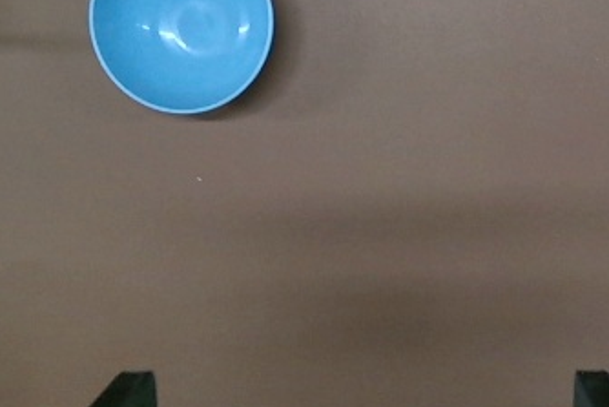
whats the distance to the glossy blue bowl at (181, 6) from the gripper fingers about 44.4cm
